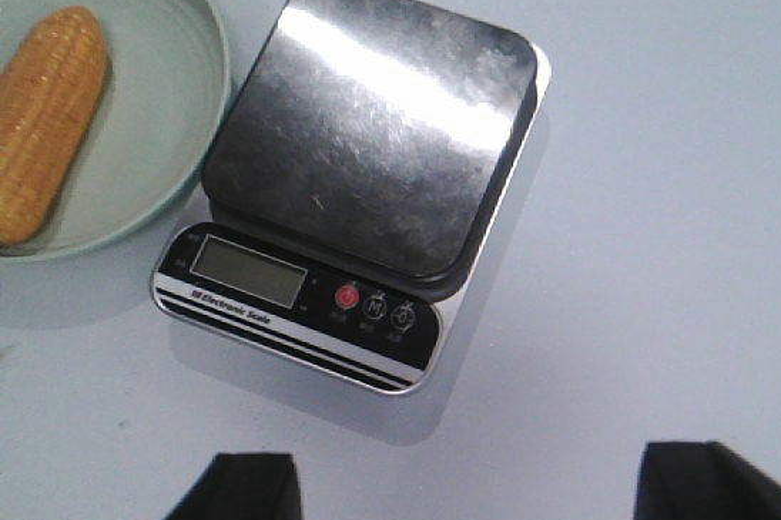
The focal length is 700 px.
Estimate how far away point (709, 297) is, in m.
0.364
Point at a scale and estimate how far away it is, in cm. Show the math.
Position in the image: (362, 157)
Edge pixels: (222, 126), (487, 231)
Size in pixels = sqrt((487 - 222)**2 + (231 - 126)**2) = 285 px
Real size ~ 14.2 cm
Distance = focal length * real size / size in pixels = 700 * 14.2 / 285 = 34.9 cm
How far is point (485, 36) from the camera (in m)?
0.364
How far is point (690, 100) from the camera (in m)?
0.398
